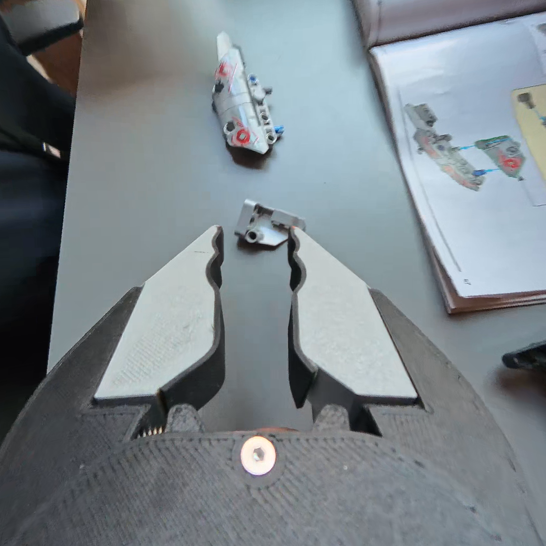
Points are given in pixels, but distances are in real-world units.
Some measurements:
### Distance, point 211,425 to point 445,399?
12.7 centimeters

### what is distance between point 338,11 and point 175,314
27.8 centimeters

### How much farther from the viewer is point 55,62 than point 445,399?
77.5 centimeters

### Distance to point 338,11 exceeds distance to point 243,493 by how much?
17.9 centimeters

